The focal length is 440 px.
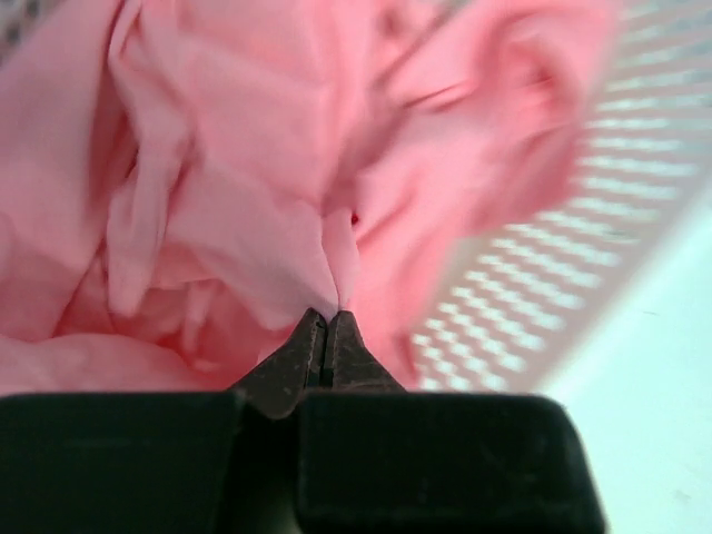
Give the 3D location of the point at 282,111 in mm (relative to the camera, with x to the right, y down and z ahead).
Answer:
(-25, -61, 168)

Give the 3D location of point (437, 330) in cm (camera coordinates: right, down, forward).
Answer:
(4.6, 3.0, 22.1)

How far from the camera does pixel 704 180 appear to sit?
0.169m

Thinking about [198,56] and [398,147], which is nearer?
[198,56]

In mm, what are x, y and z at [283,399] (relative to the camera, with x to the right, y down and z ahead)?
(-11, 22, 75)

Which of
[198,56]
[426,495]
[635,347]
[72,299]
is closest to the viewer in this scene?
[426,495]

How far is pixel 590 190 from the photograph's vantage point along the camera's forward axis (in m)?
0.199

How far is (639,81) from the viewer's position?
0.197 metres

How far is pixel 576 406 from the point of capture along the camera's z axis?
30.7 cm

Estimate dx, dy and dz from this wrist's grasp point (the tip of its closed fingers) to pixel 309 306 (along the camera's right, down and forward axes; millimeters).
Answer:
(-8, -5, 2)

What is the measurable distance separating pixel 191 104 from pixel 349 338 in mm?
113

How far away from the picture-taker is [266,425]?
0.141 feet

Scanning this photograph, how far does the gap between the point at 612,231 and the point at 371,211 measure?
0.104m

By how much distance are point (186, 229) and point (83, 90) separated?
6.1cm

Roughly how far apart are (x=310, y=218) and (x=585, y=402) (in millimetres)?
258

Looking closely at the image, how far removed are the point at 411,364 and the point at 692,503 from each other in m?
0.349

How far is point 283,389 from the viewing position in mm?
81

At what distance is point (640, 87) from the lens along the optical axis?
19.7cm

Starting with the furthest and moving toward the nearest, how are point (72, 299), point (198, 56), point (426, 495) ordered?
point (72, 299), point (198, 56), point (426, 495)

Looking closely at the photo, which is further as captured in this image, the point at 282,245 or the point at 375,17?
the point at 375,17

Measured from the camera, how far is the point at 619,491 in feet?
1.139

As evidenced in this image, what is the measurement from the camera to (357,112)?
0.617ft

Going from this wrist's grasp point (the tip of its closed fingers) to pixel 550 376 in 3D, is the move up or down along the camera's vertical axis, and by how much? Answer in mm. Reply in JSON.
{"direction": "down", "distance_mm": 26}

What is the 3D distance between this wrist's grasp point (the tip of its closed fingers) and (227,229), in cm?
5.6

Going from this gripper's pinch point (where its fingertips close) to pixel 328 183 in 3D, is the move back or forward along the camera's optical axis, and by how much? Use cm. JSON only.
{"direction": "forward", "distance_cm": 3.7}

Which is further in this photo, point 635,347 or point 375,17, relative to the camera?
point 635,347

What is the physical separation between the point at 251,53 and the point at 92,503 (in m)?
0.163
